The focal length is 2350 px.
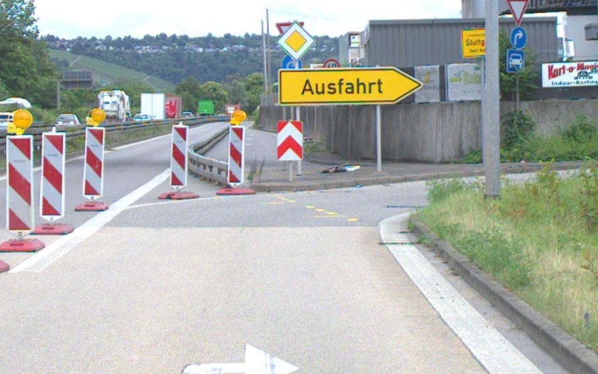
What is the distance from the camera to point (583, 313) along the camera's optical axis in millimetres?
15954

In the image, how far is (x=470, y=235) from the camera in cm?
2541

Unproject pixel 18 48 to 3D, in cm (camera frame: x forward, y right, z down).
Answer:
(6342, -761, -374)

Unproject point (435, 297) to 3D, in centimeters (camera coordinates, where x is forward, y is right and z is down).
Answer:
(1944, 113, 91)

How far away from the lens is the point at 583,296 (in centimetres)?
1658

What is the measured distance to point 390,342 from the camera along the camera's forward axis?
15.8 metres

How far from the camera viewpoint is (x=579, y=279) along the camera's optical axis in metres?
18.2

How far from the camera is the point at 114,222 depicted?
31.6 meters

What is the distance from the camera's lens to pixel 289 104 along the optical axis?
45.8m

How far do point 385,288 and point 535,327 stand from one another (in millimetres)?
3917

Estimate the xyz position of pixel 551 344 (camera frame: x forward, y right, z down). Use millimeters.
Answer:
(15603, 1666, 1034)

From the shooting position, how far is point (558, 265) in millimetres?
19557

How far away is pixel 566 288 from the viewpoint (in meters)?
17.5
